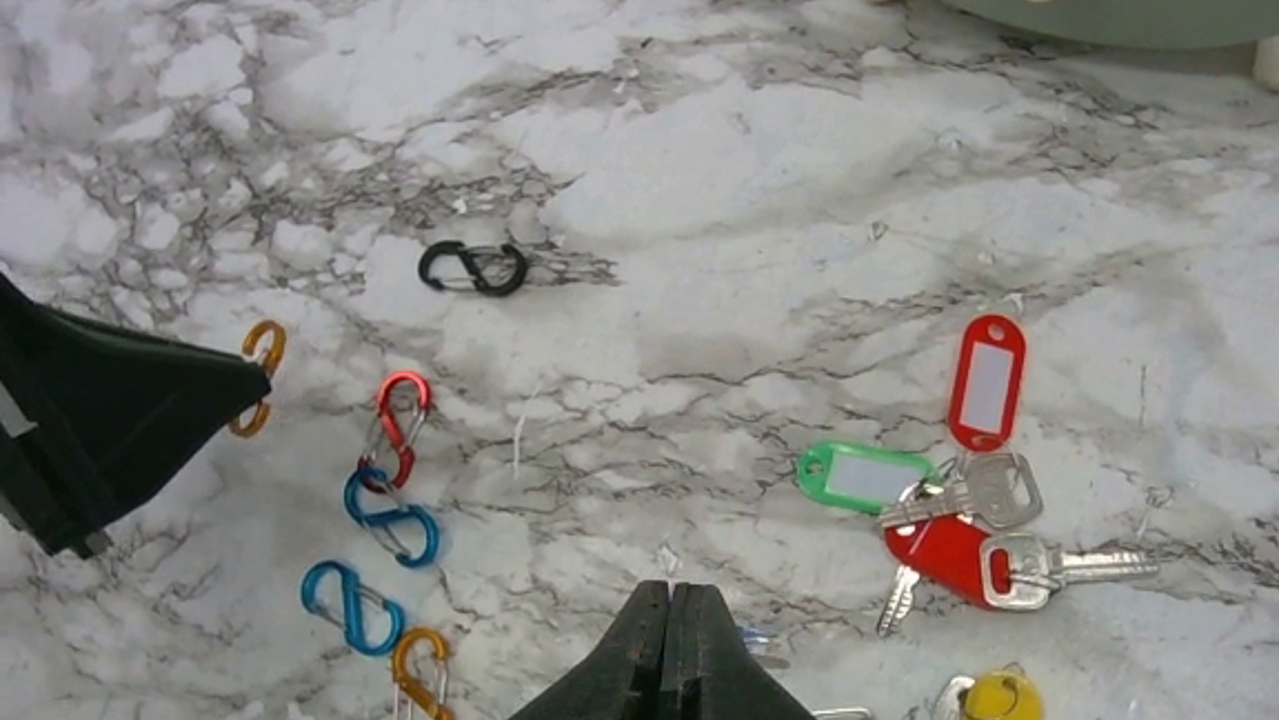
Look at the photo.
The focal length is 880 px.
### Before the grasp: does the red tag at 993,343 fit within a 4 centimetres grip aperture? Yes or no?
Yes

### Work out how far the green tag at 840,474 is from the red tag at 993,343. No need to be exact. Spell it out.
Seven centimetres

